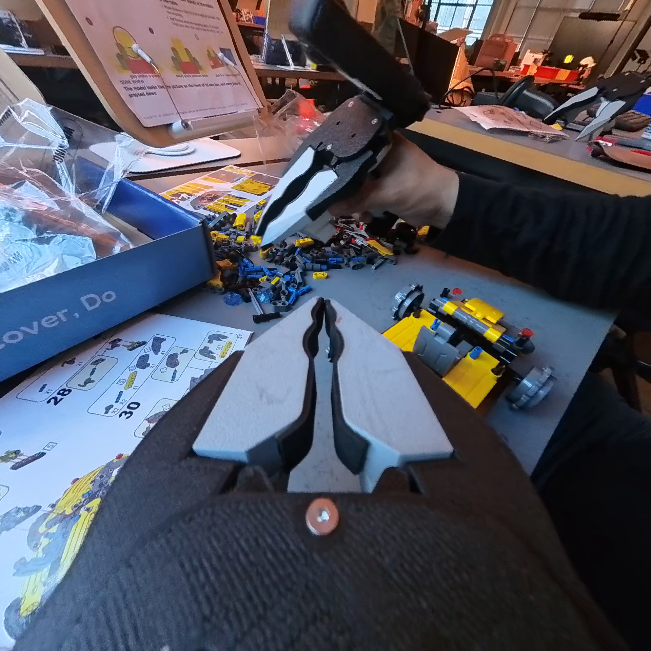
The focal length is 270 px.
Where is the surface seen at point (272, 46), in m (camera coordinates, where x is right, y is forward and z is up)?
(-0.311, 1.603, 1.637)

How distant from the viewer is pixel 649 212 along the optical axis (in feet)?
0.816

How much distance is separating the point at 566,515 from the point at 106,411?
1.283 ft

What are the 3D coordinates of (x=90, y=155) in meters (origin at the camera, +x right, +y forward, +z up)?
(-0.228, 0.265, 0.165)

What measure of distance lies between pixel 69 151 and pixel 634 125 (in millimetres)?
1351

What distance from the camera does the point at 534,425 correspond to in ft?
0.661

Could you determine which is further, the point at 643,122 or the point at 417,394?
the point at 643,122

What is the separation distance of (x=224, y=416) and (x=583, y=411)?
1.332 ft

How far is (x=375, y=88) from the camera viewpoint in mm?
207

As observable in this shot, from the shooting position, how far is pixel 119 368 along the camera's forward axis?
195mm

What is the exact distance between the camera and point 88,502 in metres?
0.132

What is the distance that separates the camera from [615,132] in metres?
0.786

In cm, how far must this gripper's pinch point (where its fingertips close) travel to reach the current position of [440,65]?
110.3

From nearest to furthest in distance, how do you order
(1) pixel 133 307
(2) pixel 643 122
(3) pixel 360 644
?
(3) pixel 360 644
(1) pixel 133 307
(2) pixel 643 122

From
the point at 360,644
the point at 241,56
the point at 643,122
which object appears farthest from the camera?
the point at 643,122

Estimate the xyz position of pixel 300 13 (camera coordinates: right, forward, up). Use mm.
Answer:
(-15, 167, 190)

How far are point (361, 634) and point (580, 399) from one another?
0.409 meters

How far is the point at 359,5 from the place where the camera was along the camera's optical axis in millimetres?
2575

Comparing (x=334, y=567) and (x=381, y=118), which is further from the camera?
(x=381, y=118)

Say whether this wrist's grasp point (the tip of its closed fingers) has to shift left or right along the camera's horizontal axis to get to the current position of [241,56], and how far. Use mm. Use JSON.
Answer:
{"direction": "left", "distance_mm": 155}

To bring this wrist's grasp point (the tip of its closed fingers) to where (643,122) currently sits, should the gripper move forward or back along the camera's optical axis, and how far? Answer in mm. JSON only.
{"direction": "forward", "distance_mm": 679}

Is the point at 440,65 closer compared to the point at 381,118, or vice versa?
the point at 381,118

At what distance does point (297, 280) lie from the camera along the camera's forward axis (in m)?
0.281

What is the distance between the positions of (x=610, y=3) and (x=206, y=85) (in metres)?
7.709

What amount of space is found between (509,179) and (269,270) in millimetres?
610

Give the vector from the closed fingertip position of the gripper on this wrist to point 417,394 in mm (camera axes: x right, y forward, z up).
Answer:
(27, -73, -35)

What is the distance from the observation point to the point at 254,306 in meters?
0.256
